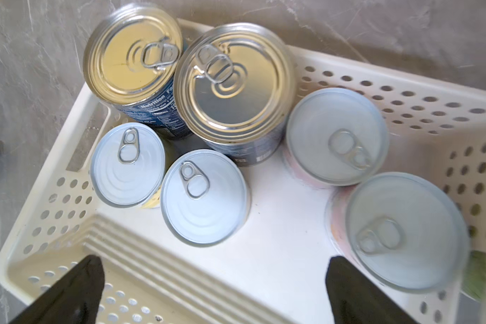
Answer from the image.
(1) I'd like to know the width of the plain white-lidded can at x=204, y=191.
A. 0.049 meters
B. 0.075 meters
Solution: B
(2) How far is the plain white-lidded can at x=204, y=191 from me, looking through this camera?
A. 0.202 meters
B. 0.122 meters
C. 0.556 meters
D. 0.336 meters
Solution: A
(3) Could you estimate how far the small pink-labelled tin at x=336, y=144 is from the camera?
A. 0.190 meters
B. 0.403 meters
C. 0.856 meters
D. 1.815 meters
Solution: A
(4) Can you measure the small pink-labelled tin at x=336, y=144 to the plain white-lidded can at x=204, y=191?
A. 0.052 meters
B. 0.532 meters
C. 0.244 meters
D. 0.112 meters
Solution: D
